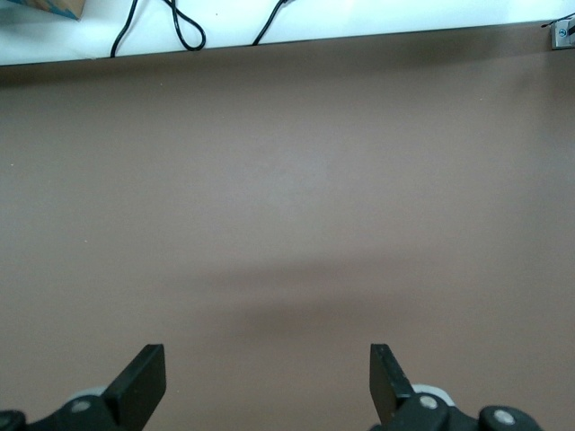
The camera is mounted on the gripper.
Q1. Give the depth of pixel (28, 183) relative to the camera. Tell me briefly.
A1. Around 22.2 inches.

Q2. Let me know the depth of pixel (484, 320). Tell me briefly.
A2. Close to 21.8 inches.

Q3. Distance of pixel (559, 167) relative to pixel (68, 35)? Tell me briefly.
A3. Looks like 32.0 inches.

